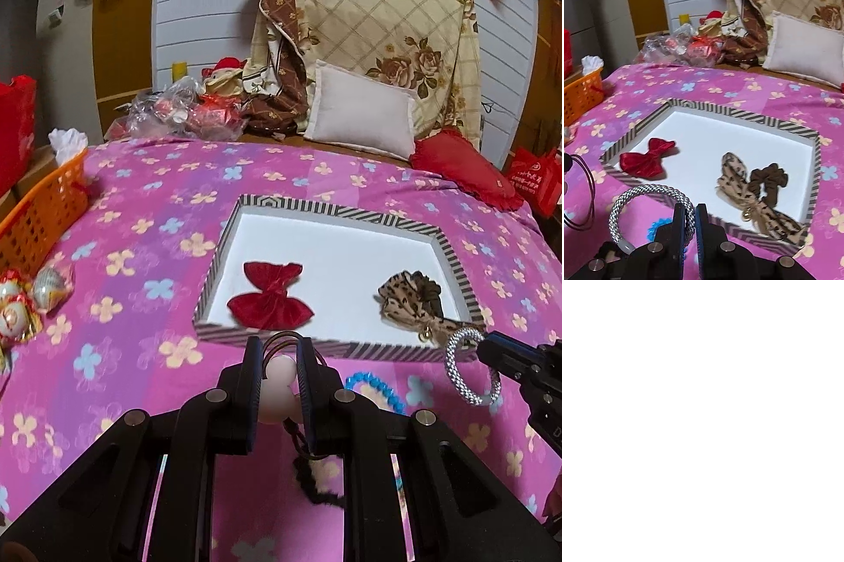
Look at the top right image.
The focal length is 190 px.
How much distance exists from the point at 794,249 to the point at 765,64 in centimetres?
82.2

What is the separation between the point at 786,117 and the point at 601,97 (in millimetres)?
574

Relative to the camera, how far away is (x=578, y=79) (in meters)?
0.47

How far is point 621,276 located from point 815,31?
1072 mm

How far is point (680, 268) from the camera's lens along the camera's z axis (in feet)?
0.20

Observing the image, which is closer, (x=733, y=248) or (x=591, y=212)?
(x=733, y=248)

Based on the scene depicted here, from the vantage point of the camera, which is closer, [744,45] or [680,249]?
[680,249]

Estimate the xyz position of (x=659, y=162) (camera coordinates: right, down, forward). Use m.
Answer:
(-0.071, 0.035, 0.295)

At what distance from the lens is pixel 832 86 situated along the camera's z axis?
670mm

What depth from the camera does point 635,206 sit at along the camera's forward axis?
25.4 centimetres

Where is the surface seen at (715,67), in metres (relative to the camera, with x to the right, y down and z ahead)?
(0.058, -0.347, 0.864)

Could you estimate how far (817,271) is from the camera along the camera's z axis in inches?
6.14

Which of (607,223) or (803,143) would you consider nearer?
(607,223)

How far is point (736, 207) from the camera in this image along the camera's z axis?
0.794 feet

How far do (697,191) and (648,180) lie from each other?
0.270 ft

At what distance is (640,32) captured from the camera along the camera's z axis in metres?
1.26

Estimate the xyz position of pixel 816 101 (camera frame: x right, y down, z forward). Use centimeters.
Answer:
(29.9, -10.9, 43.7)

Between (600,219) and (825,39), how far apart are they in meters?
1.08

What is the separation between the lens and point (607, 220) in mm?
233

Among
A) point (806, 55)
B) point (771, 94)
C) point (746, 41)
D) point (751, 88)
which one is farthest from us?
point (746, 41)

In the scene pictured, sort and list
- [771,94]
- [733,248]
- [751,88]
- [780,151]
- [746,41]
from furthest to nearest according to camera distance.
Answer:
[746,41], [751,88], [771,94], [780,151], [733,248]

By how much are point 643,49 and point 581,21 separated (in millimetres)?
763

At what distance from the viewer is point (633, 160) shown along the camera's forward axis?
29.4 cm
